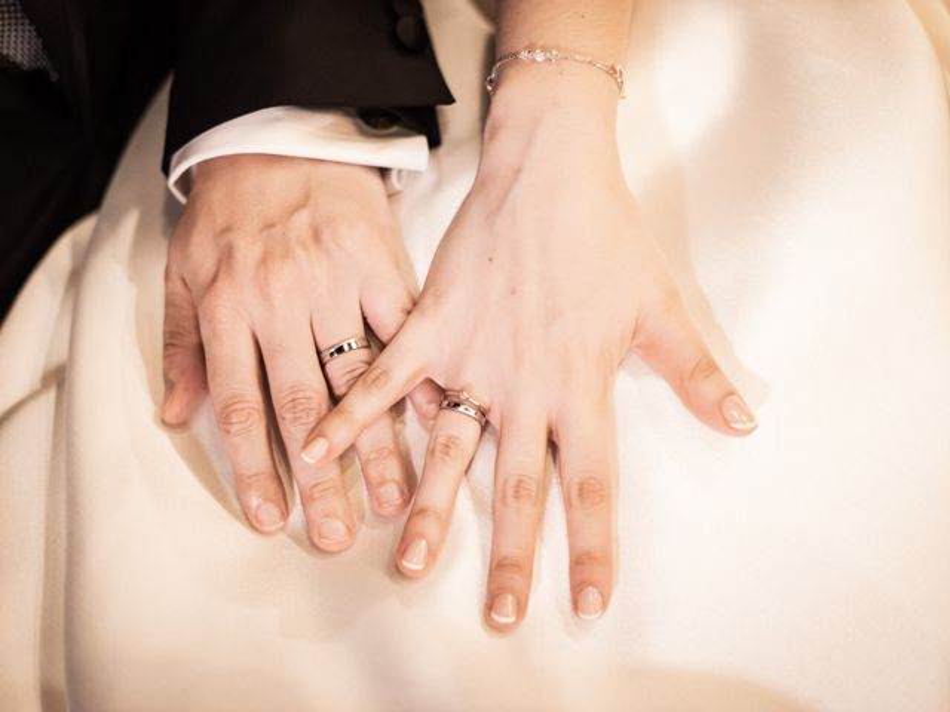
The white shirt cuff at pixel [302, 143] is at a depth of 0.369 meters.
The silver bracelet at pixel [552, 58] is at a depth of 0.367 meters.
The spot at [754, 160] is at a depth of 0.351 meters.
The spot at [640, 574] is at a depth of 0.312 meters.
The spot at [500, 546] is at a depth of 0.313 meters.
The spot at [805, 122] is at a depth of 0.350 meters.
